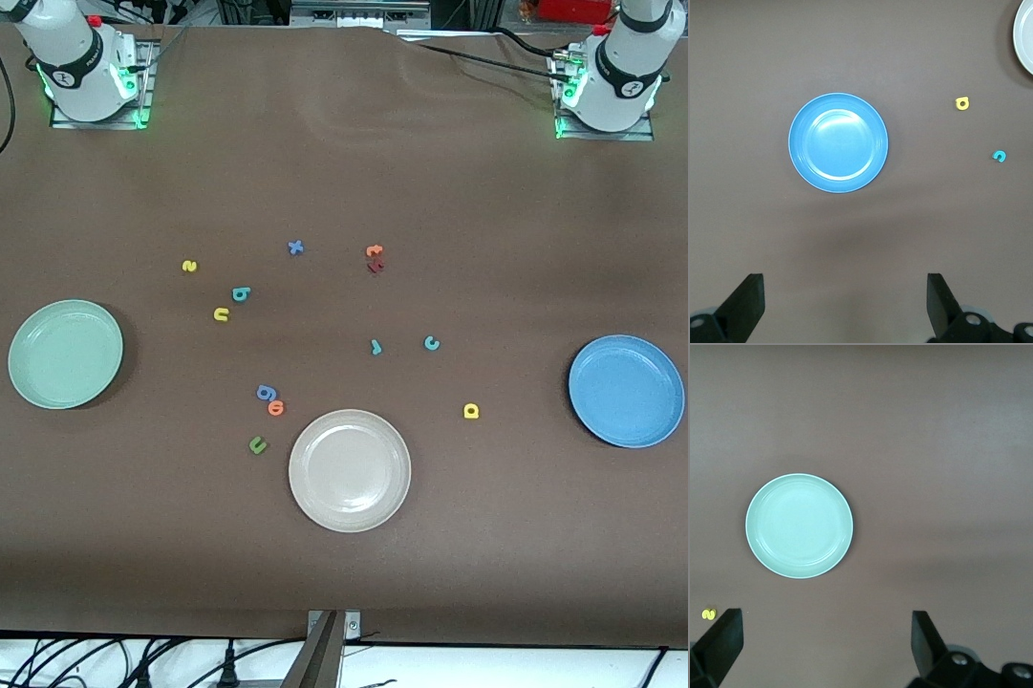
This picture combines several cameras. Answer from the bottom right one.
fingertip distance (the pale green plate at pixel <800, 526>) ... 401 millimeters.
